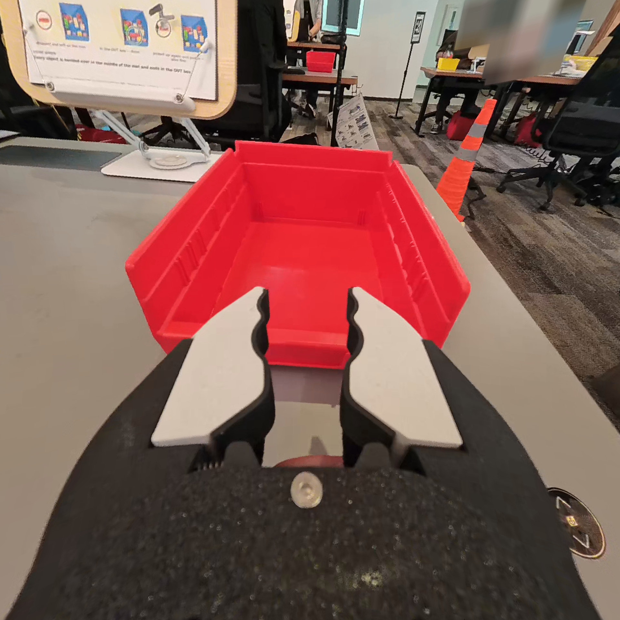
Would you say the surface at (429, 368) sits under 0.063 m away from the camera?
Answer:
no
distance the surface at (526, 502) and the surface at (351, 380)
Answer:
0.043 m
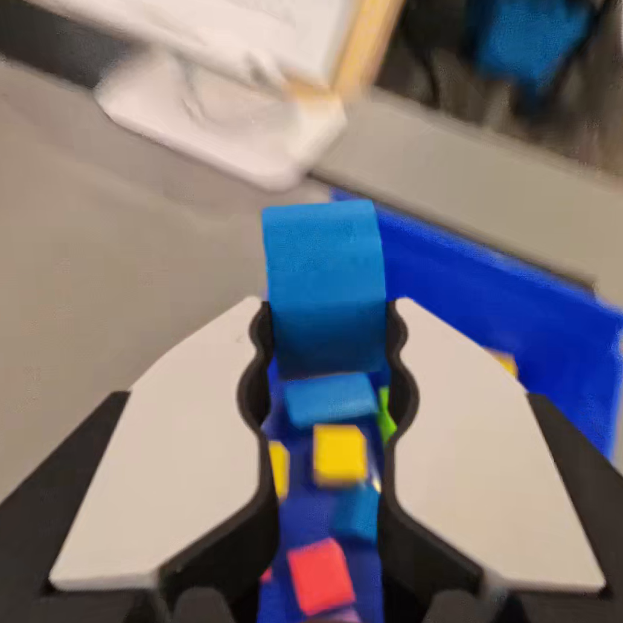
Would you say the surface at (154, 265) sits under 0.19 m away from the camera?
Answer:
no
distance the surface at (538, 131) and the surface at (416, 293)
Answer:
1.668 m
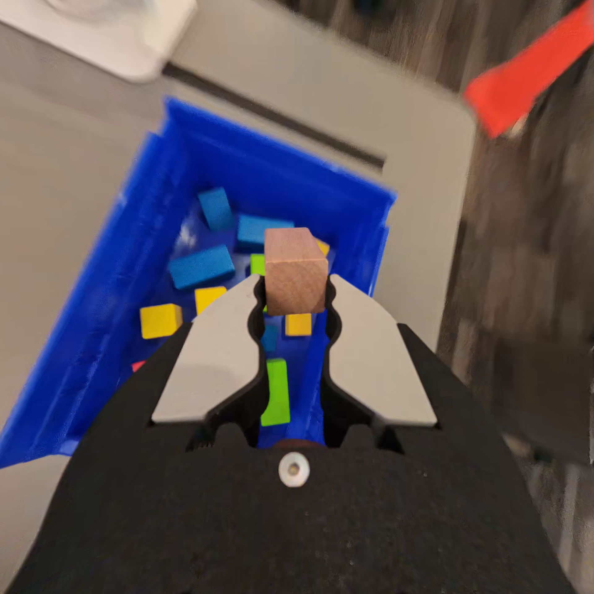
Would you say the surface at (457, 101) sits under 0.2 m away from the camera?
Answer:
no
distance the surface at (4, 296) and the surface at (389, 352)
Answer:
0.356 m
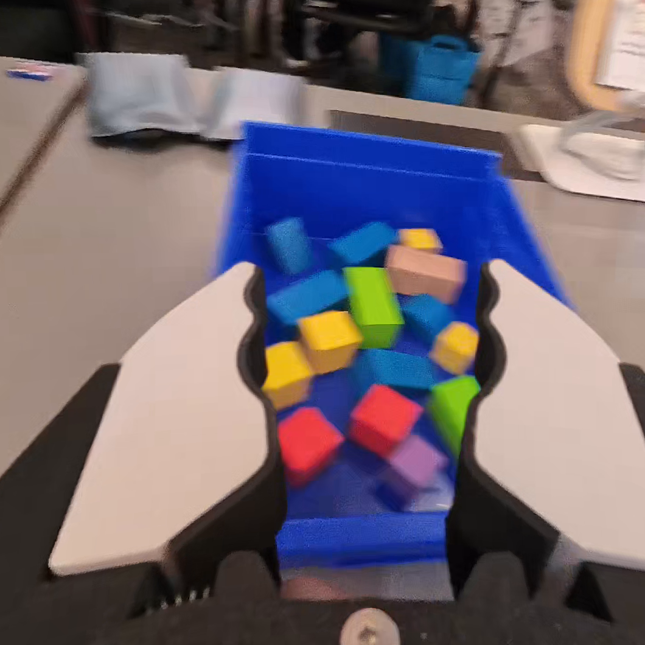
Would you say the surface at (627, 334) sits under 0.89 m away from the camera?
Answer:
yes
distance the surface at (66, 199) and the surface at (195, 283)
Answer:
0.152 m
